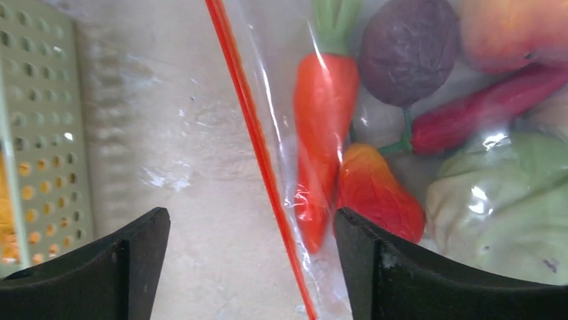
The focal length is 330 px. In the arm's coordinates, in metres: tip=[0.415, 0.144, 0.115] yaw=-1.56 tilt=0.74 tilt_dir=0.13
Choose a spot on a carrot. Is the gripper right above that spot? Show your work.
Carrot: at (327, 83)
Going straight down, the gripper lands at: (267, 178)
Error right in the image ≈ 0.040 m
Error up in the image ≈ 0.065 m
Image right, in the arm's axes = (cos(yaw), sin(yaw)) = (cos(-1.56), sin(-1.56)) = (0.011, -1.000)
Image up, in the arm's axes = (-sin(yaw), cos(yaw)) = (1.000, 0.011)
Move = error right × image right + error up × image up = 0.040 × (0.011, -1.000) + 0.065 × (1.000, 0.011) = (0.065, -0.039) m
Goal = tip + move = (0.415, 0.144) + (0.065, -0.039) = (0.480, 0.105) m
Length of the move = √(0.065² + (-0.039)²) = 0.076 m
Lined up (within 0.02 m)? 0.076 ≥ 0.02, so no
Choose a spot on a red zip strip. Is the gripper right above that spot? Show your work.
Red zip strip: at (242, 82)
Going straight down, the gripper lands at: (267, 178)
Error right in the image ≈ -0.017 m
Error up in the image ≈ 0.071 m
Image right, in the arm's axes = (cos(yaw), sin(yaw)) = (cos(-1.56), sin(-1.56)) = (0.011, -1.000)
Image up, in the arm's axes = (-sin(yaw), cos(yaw)) = (1.000, 0.011)
Move = error right × image right + error up × image up = -0.017 × (0.011, -1.000) + 0.071 × (1.000, 0.011) = (0.071, 0.018) m
Goal = tip + move = (0.415, 0.144) + (0.071, 0.018) = (0.486, 0.162) m
Length of the move = √(0.071² + 0.018²) = 0.073 m
Lined up (within 0.02 m)? 0.073 ≥ 0.02, so no
